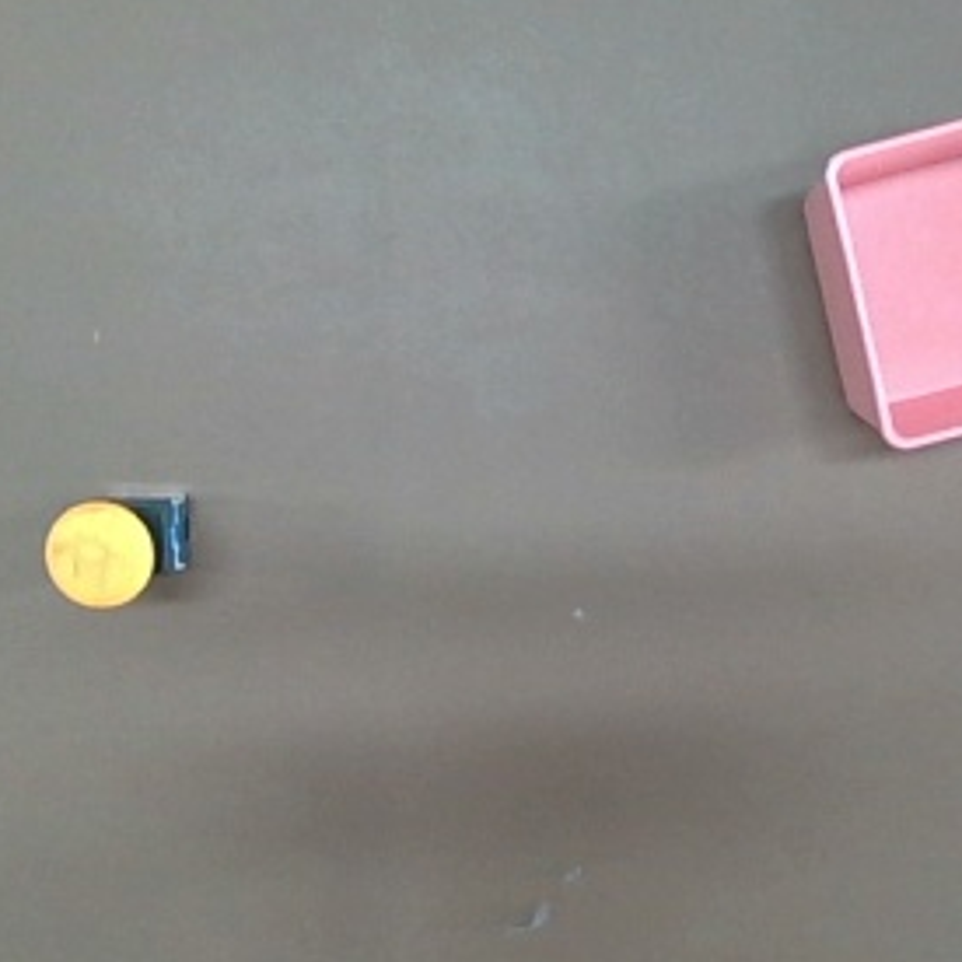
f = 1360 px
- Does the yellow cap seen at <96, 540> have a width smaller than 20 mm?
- No
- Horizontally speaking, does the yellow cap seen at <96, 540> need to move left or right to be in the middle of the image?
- Right
